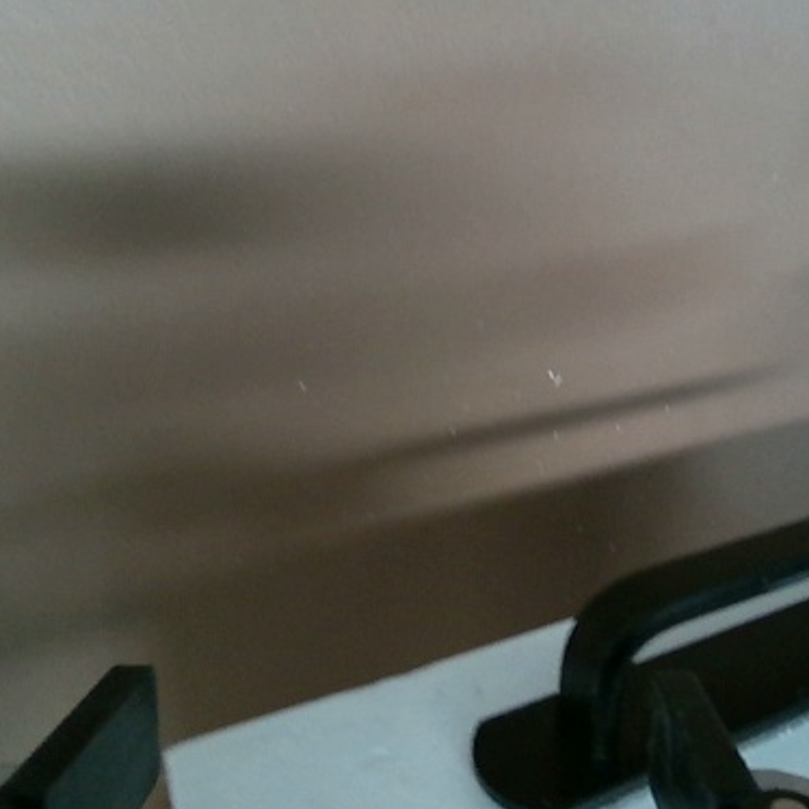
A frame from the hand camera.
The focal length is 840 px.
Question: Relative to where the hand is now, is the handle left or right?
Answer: Right

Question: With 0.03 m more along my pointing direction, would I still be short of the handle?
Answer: No

